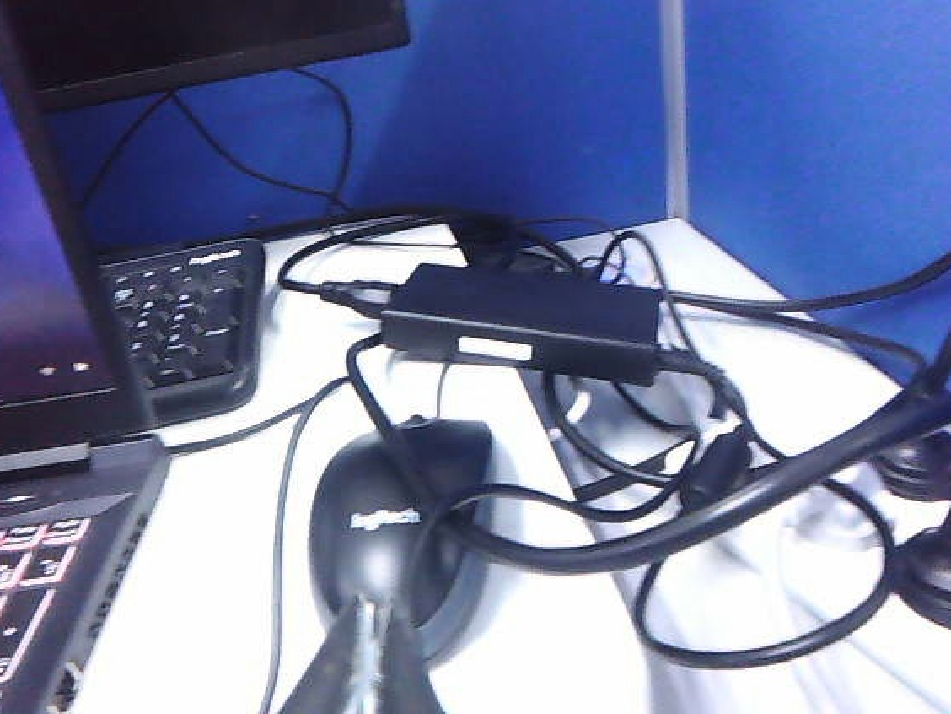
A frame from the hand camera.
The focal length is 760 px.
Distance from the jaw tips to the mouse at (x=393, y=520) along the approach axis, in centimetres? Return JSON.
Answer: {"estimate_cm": 10.1}
